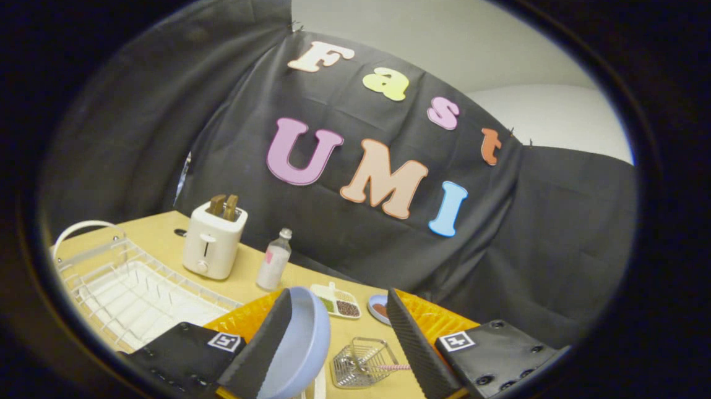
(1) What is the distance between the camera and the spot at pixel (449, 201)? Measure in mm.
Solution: 968mm
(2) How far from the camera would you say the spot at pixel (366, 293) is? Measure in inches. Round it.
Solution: 26in
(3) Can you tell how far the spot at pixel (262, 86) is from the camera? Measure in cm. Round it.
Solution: 79cm
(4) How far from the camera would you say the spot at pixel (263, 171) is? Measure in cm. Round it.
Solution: 82cm
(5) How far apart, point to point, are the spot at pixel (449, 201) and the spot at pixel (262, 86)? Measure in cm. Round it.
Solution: 118cm
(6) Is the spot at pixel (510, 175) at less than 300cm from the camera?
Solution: Yes
